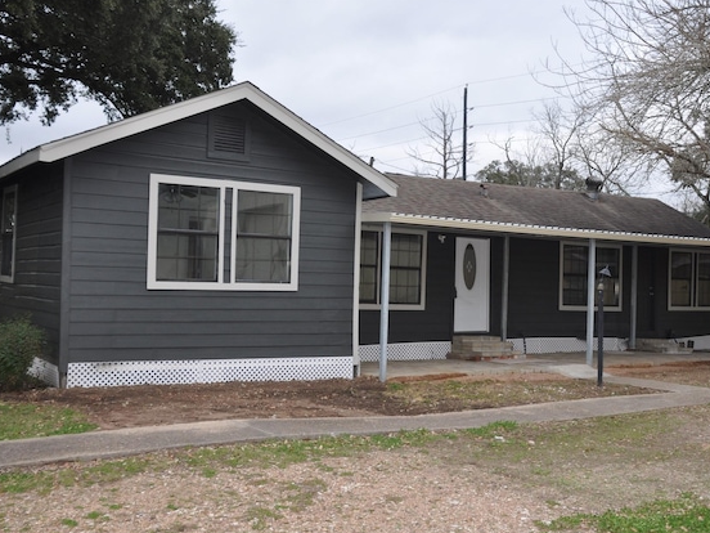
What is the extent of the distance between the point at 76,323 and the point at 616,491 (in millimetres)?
6492

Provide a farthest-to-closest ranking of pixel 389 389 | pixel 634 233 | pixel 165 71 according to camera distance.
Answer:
pixel 165 71, pixel 634 233, pixel 389 389

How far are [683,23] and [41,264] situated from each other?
10.7 m

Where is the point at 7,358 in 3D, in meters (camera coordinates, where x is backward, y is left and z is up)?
(-9.23, 4.07, -1.08)

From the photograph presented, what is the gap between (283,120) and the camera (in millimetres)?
10447

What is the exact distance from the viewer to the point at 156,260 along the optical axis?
9.84 m

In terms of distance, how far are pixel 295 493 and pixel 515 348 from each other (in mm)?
10126

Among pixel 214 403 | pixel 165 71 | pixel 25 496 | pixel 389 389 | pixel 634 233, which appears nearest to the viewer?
pixel 25 496

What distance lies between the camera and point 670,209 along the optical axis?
62.0ft

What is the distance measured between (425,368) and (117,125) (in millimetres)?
5937

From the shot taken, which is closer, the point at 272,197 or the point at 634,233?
the point at 272,197

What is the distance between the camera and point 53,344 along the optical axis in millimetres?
9654

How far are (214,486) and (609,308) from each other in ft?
41.5

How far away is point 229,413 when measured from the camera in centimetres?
838

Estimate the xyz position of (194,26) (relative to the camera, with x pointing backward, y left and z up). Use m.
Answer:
(-20.33, 4.15, 6.23)

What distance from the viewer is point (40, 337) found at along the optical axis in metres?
9.49

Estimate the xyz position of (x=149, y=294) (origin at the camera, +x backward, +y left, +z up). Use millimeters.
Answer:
(-9834, 2571, -347)

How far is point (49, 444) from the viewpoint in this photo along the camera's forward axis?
6.52 metres

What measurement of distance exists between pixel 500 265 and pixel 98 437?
9599 mm

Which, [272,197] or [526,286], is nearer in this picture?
[272,197]

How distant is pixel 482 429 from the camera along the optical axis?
7860 millimetres

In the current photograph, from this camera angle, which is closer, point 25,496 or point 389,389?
point 25,496

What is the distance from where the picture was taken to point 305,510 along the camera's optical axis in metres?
5.10
